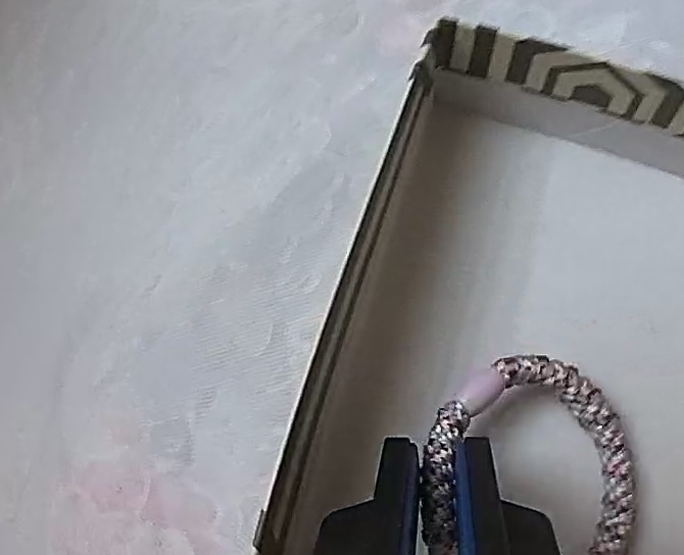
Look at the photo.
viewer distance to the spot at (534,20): 17.6 cm
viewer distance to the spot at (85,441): 14.5 cm
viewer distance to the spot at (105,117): 18.0 cm
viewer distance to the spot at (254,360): 15.1 cm
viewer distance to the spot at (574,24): 17.3 cm
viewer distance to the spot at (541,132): 16.8 cm
